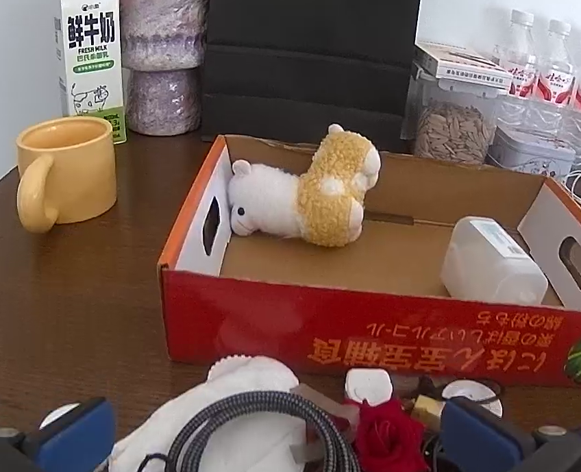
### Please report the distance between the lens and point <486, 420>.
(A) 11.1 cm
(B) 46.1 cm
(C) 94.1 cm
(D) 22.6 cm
(A) 11.1 cm

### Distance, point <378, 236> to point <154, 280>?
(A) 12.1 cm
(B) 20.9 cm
(B) 20.9 cm

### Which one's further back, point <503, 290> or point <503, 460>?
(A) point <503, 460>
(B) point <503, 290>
(B) point <503, 290>

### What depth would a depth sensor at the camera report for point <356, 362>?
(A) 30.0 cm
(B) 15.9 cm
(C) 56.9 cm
(A) 30.0 cm

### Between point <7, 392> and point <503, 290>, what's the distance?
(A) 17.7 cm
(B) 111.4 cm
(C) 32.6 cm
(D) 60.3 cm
(C) 32.6 cm

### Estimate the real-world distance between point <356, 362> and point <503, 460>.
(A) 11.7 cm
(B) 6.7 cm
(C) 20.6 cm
(C) 20.6 cm

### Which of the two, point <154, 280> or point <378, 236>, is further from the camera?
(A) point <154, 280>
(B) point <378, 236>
(B) point <378, 236>

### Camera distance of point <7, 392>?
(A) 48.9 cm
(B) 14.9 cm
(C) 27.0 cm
(C) 27.0 cm

